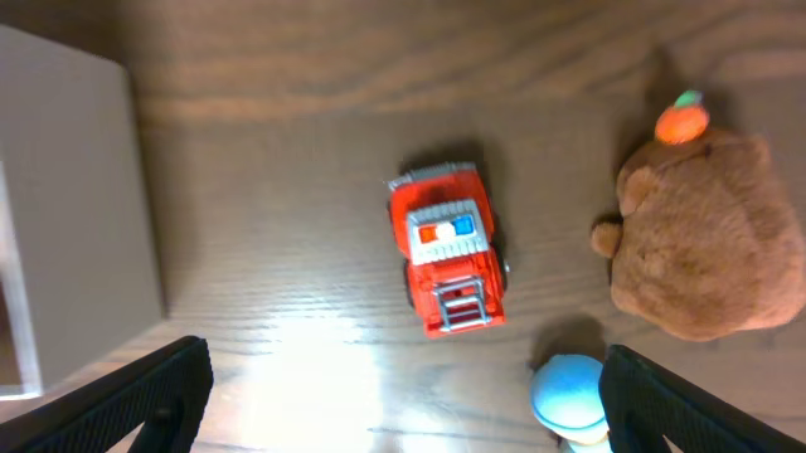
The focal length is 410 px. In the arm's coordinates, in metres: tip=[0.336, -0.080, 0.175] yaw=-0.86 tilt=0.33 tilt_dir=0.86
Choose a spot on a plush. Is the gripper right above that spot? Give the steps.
Plush: pixel (703, 247)
Going straight down, the gripper lands at: (411, 266)
Error right in the image: about 0.141 m
Error up in the image: about 0.014 m
Image right, in the arm's axes = (cos(yaw), sin(yaw)) = (cos(-0.86), sin(-0.86)) = (0.652, -0.758)
Image up, in the arm's axes = (-sin(yaw), cos(yaw)) = (0.758, 0.652)
Move = error right * image right + error up * image up = 0.141 * (0.652, -0.758) + 0.014 * (0.758, 0.652) = (0.103, -0.098) m
New position = tip + move = (0.336, -0.080) + (0.103, -0.098) = (0.439, -0.178) m
Distance to move = sqrt(0.103^2 + (-0.098)^2) = 0.142 m
Lined up (within 0.02 m)? 0.142 >= 0.02, so no
